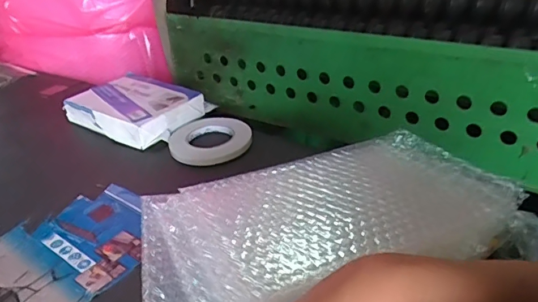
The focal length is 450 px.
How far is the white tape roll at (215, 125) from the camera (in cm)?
73.4
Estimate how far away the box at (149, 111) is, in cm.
81.1
